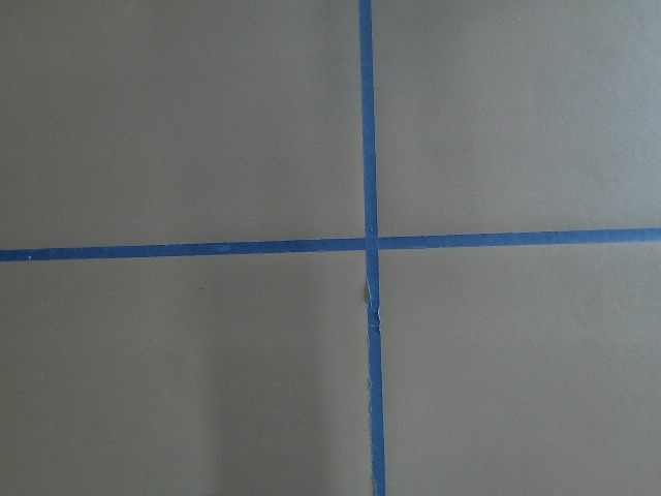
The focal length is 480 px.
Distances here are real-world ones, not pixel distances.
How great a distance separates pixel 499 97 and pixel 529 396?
9.20 inches

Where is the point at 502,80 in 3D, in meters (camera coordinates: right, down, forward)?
(0.136, -0.133, 0.381)

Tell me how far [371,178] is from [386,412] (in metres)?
0.18

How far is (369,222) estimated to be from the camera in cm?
38.0

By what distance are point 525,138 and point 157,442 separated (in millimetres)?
379

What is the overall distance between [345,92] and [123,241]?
0.719 ft

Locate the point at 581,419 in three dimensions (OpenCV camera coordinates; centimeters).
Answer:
(18.9, 13.1, 36.0)

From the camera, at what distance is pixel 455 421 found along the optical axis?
366 mm

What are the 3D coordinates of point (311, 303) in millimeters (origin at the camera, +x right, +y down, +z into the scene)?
(-16, 45, 379)

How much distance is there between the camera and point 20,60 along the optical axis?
0.41 metres

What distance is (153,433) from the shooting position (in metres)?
0.38

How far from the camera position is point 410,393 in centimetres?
37.0

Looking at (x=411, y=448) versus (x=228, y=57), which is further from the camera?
(x=228, y=57)

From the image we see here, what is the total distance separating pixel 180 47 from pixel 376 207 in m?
0.21

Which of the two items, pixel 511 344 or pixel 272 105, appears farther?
pixel 272 105

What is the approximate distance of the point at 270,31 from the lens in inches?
15.59

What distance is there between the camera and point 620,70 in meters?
0.38

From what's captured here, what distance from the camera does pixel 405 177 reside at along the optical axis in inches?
14.99

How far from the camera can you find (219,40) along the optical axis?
398 millimetres

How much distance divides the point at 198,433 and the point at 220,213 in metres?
0.18
